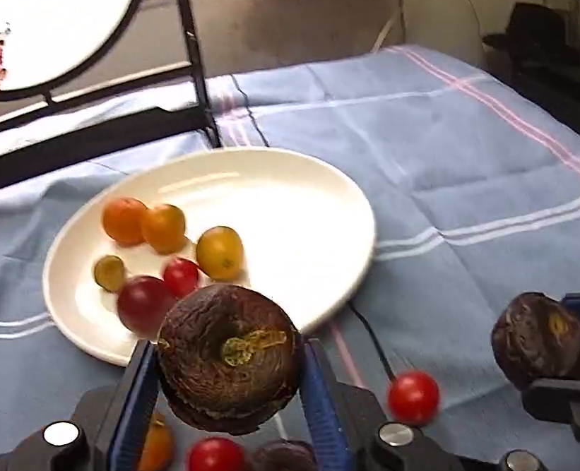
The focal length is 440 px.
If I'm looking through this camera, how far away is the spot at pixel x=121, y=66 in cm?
The depth is 103.3 cm.
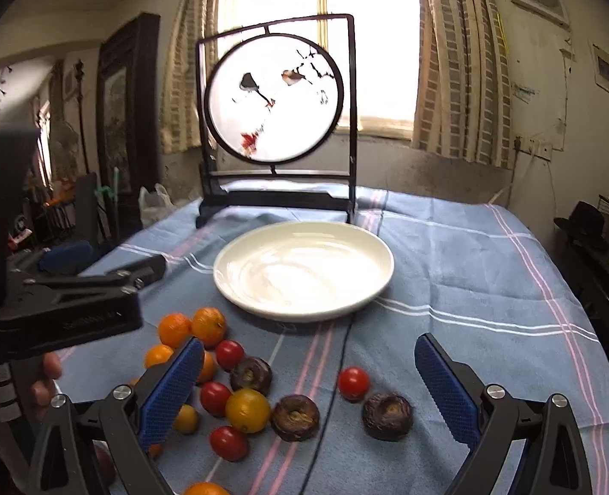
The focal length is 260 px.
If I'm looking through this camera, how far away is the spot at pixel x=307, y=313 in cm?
The depth is 26.1 cm.
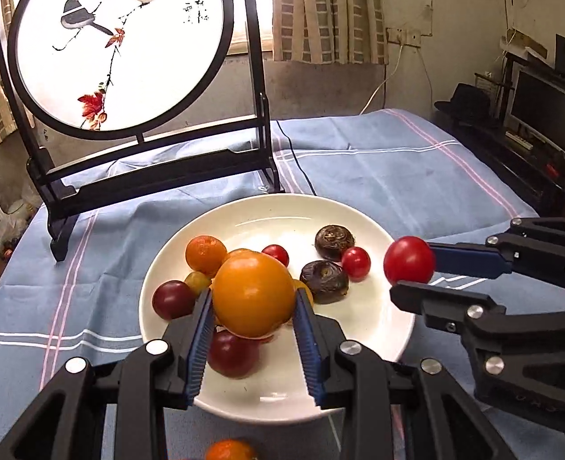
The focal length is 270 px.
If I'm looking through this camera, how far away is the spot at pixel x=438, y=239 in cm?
The depth is 31.7 cm.
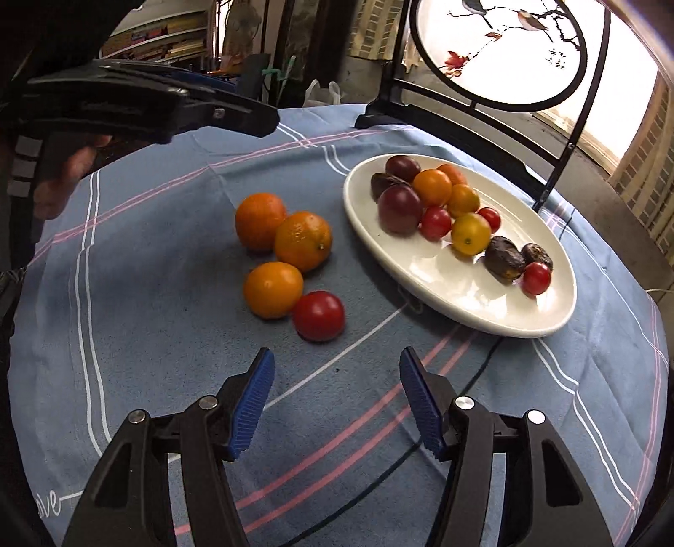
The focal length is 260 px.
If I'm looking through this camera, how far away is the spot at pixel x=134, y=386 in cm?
The depth is 11.6 cm.
